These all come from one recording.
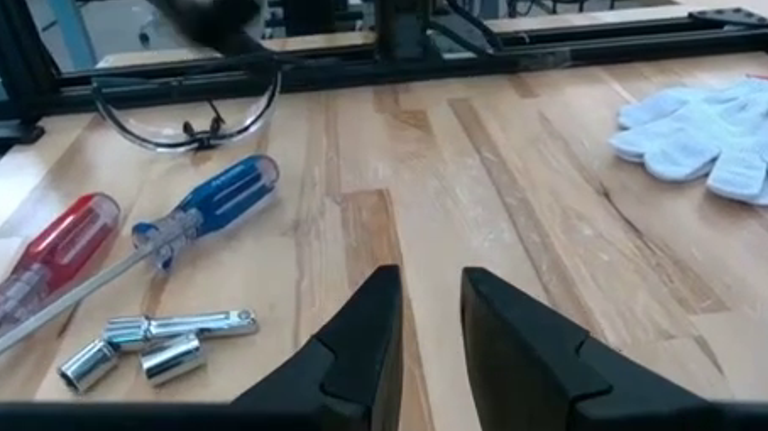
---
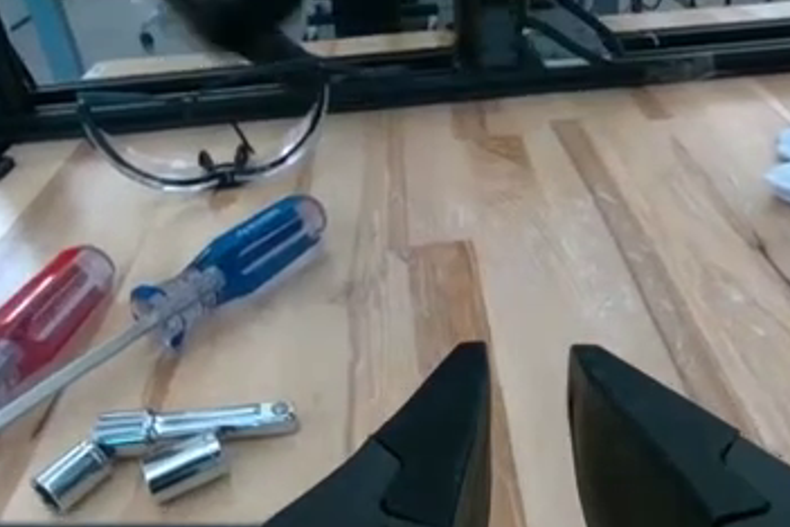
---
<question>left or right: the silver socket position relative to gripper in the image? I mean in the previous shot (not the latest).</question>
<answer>Left</answer>
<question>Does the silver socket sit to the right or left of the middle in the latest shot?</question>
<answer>Left</answer>
